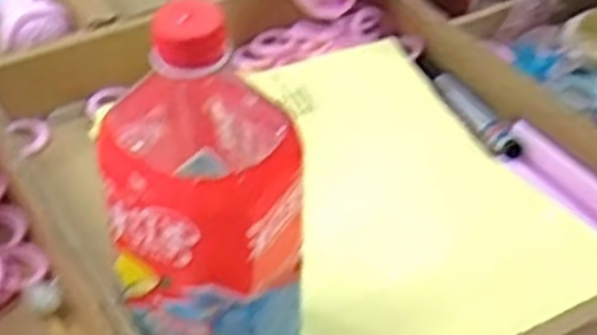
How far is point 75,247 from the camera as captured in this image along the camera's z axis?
500mm

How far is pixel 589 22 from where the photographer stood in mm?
740

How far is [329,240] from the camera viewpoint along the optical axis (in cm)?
59.5

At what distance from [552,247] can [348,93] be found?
0.18 m

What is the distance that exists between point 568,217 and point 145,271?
0.976 ft

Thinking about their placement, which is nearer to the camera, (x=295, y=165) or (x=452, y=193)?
(x=295, y=165)

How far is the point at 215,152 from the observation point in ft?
1.57

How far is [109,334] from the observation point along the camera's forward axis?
0.46 m

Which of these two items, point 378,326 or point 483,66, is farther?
point 483,66

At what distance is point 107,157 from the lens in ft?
1.33

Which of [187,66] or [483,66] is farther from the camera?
[483,66]

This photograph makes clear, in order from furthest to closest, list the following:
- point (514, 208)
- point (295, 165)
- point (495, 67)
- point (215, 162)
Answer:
1. point (495, 67)
2. point (514, 208)
3. point (215, 162)
4. point (295, 165)

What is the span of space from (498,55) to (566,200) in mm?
138

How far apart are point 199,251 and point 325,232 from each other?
206 mm

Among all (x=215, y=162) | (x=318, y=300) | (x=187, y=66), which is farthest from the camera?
(x=318, y=300)

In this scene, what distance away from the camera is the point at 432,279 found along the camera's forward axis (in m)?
0.59

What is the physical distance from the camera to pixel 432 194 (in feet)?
2.05

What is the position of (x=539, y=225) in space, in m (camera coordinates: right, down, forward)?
(0.156, 0.038, 0.606)

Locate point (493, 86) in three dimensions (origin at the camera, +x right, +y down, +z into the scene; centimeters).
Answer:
(14.2, -5.9, 68.5)

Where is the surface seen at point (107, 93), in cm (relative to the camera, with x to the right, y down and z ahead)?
(-14.3, -5.6, 66.8)

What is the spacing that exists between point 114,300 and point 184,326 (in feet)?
0.16

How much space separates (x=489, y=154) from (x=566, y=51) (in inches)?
5.59

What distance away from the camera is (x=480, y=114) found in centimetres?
66.3
